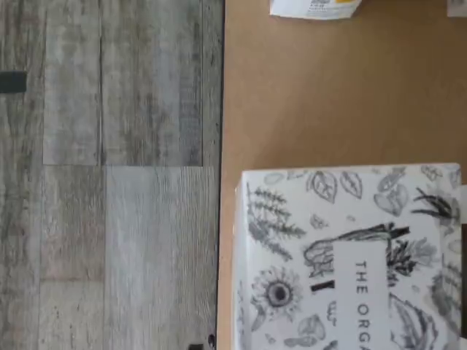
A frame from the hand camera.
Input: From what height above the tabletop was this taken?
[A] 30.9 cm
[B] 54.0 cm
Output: A
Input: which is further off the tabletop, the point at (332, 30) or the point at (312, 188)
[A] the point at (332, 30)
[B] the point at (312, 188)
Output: B
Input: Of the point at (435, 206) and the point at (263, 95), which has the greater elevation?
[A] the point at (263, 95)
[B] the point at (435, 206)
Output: B
